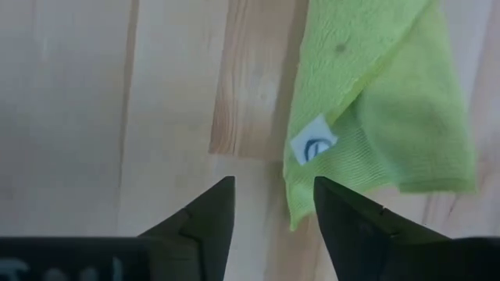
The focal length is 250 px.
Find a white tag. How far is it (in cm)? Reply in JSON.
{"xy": [315, 140], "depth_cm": 13.4}
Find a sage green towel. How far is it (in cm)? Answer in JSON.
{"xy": [377, 87], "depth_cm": 14.3}
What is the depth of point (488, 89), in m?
0.180
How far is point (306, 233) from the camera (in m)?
0.161
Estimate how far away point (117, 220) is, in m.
0.136
